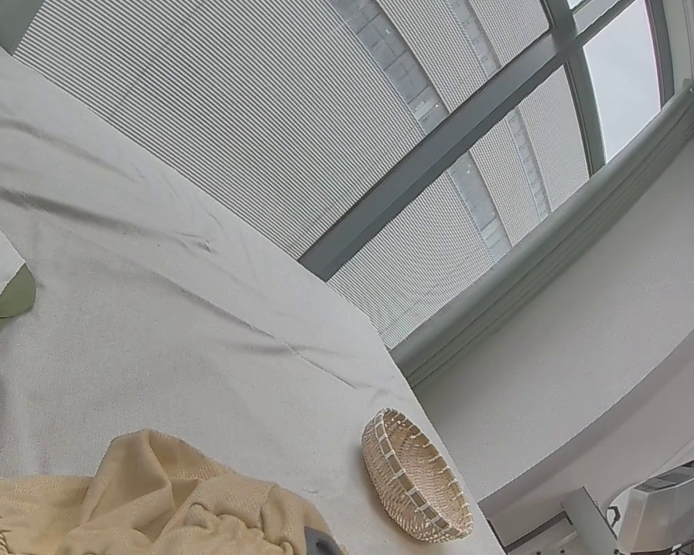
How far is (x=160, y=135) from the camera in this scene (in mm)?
1063

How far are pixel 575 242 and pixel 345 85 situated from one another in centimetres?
151.5

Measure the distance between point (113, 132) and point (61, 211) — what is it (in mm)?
565

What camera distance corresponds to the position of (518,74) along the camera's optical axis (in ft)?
4.693

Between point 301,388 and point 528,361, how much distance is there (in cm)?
169.8

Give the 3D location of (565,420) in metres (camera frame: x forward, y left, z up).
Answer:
(1.634, -1.145, -0.671)

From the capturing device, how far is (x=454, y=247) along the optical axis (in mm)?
1773

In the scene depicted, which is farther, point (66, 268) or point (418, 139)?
point (418, 139)

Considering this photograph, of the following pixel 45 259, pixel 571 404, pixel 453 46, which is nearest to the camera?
pixel 45 259

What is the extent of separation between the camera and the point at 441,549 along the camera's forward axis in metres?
0.552

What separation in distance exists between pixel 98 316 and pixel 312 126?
1149mm

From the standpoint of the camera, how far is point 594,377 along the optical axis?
1662 millimetres

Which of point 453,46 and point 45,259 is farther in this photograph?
point 453,46

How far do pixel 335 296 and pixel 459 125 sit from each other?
2.893ft

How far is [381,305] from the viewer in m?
1.796

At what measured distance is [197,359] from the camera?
42.8 cm

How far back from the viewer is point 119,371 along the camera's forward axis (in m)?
0.305

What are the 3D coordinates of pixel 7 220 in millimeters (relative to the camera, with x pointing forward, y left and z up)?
(303, 380, 86)

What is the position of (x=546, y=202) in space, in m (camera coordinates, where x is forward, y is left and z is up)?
(1.859, -1.064, 0.421)

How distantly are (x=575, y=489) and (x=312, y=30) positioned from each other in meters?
2.730

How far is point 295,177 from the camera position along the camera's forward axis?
1382mm

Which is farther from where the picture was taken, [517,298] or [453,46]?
[517,298]

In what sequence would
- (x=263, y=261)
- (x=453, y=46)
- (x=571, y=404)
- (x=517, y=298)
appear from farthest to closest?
(x=517, y=298) > (x=571, y=404) > (x=453, y=46) > (x=263, y=261)
